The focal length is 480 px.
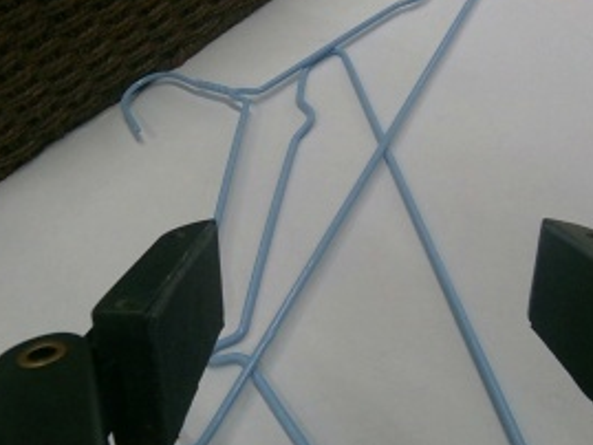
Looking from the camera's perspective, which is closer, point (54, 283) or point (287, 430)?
point (287, 430)

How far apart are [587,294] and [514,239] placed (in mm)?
150

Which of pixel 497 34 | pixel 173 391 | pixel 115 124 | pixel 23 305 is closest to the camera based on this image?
pixel 173 391

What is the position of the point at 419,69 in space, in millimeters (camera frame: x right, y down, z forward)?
(81, -100, 307)

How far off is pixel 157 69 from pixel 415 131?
0.20 meters

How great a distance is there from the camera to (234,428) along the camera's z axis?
203mm

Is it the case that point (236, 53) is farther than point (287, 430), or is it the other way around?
point (236, 53)

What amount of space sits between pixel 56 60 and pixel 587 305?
0.33m

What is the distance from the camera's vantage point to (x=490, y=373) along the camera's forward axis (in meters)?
0.19

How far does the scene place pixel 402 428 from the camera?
0.19 m

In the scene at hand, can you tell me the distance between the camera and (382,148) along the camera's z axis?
0.27 metres

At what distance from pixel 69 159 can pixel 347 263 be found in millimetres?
212

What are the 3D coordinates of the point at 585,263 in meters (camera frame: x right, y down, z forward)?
(0.052, 0.007, 0.082)

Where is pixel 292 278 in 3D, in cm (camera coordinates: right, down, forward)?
(-0.2, 2.8, 24.0)

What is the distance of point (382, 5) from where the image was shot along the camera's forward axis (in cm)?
35.8

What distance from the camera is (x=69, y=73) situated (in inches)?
12.87

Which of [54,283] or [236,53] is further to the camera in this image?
[236,53]

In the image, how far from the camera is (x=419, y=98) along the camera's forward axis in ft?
0.96

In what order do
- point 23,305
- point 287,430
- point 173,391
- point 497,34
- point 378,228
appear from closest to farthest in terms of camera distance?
point 173,391, point 287,430, point 378,228, point 23,305, point 497,34

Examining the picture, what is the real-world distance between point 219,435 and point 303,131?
177 millimetres

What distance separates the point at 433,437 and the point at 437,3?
0.30 m

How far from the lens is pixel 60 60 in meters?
0.32

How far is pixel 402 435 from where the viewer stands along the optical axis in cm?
18.5
